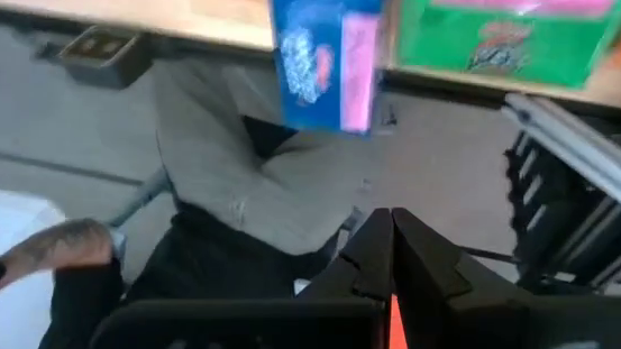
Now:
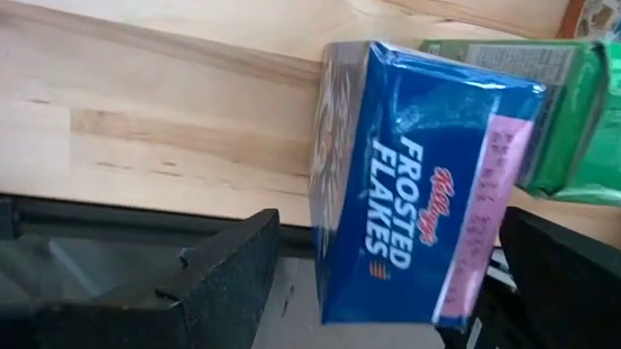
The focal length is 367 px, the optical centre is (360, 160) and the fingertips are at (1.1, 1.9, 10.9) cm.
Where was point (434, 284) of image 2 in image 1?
[334, 110]
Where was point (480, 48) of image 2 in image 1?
out of view
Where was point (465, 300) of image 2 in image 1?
[361, 120]
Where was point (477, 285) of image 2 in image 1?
[364, 114]
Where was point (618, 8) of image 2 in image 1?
out of view
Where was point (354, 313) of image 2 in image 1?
[298, 121]
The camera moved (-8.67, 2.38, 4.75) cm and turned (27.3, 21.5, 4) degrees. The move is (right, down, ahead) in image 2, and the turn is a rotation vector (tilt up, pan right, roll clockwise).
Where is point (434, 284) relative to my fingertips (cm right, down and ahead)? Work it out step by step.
Same point in image 1: (334, 110)
Lens distortion: small
Without the rotation = (334, 110) rotated by (-27.3, -21.5, -4) degrees = (178, 305)
Disparity in x = 178 - 434 = -256 px
Pixels from centre = 178 - 360 = -182 px
Depth = (focal length * move right - pixels from centre * move ahead) / disparity = (367 * (-8.67) - (-182) * 4.75) / (-256) = (-3181.89 - (-864.5)) / (-256) = -2317.39 / (-256) = 9.1 cm
Right of the camera = (x - centre x) * depth / focal length = (434 - 360) * 9.1 / 367 = 1.8 cm
Down from the camera = (y - centre y) * depth / focal length = (284 - 160) * 9.1 / 367 = 3.1 cm
Offset = (right, down, depth) - fingertips = (1.8, 3.1, 9.1) - (1.1, 1.9, 10.9) = (0.7, 1.2, -1.8) cm
Between the fingers? yes
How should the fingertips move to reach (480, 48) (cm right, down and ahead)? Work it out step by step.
Same point in image 1: out of view, so can't triangulate
Depth by eye ~ 13.1 cm
Right of the camera = (x - centre x) * depth / focal length = (480 - 360) * 13.1 / 367 = 4.3 cm
Down from the camera = (y - centre y) * depth / focal length = (48 - 160) * 13.1 / 367 = -4.0 cm
Offset = (right, down, depth) - fingertips = (4.3, -4.0, 13.1) - (1.1, 1.9, 10.9) = (3.2, -5.9, 2.2) cm
Between the fingers? no
